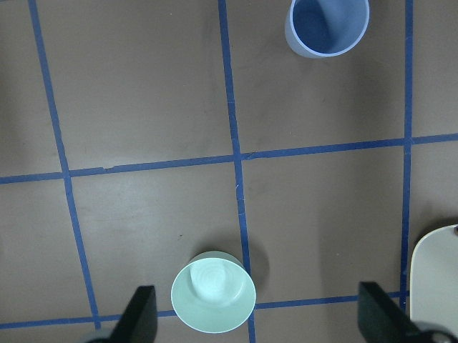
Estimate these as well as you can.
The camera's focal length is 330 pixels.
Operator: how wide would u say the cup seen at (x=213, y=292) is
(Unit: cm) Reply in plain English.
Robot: 11.2 cm or so.
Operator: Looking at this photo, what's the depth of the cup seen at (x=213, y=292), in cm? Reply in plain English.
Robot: Maybe 50.5 cm.
